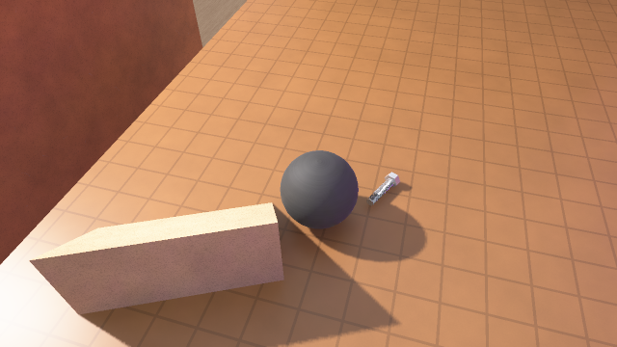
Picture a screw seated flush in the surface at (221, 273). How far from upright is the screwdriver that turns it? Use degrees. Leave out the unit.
90
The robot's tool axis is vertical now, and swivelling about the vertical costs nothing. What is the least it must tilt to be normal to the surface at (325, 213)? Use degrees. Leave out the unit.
79
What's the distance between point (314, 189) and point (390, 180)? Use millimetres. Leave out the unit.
103
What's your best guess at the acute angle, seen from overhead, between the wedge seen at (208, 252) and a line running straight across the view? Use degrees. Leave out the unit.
10
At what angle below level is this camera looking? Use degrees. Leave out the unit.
45
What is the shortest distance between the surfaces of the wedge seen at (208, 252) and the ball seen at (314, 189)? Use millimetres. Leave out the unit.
9
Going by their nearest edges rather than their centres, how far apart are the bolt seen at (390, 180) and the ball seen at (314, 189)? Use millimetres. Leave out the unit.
19
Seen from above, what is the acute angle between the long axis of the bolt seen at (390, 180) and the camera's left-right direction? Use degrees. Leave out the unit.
49
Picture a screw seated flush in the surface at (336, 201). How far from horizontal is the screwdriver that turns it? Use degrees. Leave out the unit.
26
